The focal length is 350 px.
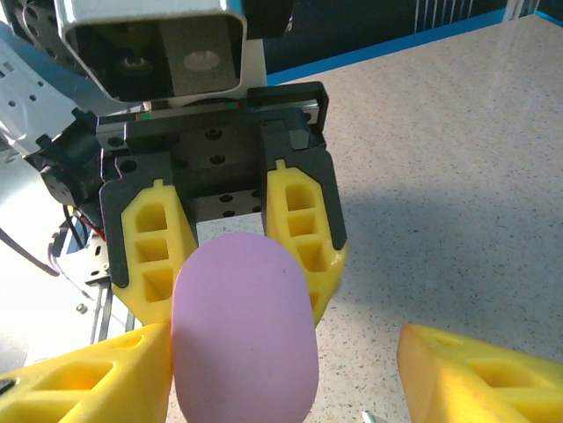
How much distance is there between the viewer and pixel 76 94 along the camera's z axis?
0.643m

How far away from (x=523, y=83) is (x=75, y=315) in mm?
676

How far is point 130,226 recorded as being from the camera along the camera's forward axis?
119 millimetres

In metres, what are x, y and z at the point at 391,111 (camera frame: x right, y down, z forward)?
(0.164, -0.156, 0.518)

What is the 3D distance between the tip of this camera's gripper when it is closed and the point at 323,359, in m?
0.232

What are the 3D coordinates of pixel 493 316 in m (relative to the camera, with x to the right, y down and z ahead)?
(0.185, 0.089, 0.299)

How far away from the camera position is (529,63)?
533 millimetres

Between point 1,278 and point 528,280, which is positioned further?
point 1,278

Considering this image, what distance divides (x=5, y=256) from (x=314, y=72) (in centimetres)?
57.9

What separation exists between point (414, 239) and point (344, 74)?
376 millimetres

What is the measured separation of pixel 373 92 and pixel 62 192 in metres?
0.466

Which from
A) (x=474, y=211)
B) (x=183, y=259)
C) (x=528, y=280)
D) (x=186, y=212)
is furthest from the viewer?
(x=474, y=211)

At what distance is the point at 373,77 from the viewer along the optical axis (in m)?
0.592

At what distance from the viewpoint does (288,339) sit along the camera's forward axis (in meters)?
0.096

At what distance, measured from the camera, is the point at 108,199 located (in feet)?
0.396

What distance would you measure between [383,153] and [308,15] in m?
0.341

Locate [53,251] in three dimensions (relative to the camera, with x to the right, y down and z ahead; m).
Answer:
(-0.309, 0.049, 0.460)

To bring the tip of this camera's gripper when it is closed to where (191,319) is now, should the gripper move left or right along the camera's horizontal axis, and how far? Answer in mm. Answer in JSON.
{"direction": "left", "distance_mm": 26}

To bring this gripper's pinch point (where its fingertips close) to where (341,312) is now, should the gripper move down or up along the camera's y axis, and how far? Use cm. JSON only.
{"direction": "down", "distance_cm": 5.8}

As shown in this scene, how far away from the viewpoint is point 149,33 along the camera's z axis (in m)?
0.083

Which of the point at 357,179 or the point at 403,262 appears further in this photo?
the point at 357,179

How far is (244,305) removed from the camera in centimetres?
9.7

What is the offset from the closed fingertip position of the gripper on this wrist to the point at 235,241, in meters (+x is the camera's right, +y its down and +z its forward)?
(-0.016, -0.027, 0.012)

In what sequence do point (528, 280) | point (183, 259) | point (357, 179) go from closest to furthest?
point (183, 259) < point (528, 280) < point (357, 179)

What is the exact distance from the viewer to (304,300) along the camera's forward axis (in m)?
0.101

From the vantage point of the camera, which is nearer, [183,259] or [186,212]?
[183,259]

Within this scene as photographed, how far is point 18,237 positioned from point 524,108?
739 mm
